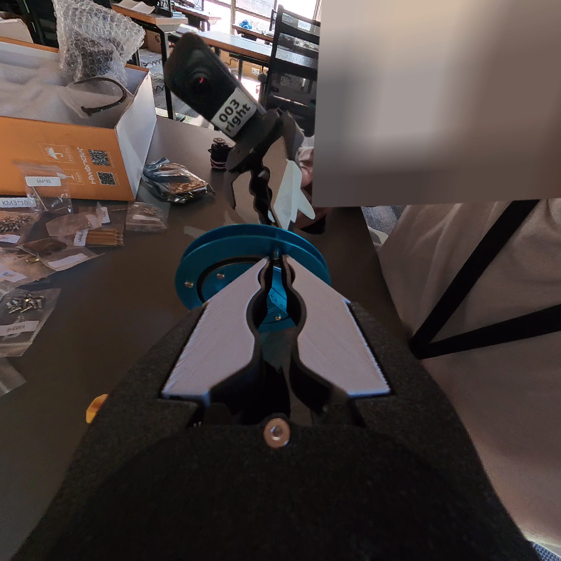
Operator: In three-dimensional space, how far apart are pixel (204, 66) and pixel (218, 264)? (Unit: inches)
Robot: 6.6
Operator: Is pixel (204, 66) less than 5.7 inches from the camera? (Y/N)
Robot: N
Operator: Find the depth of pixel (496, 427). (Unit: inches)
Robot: 7.4
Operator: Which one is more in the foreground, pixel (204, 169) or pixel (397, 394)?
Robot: pixel (397, 394)
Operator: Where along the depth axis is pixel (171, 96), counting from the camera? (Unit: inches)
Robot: 84.0
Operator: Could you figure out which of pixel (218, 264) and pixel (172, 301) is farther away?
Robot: pixel (172, 301)
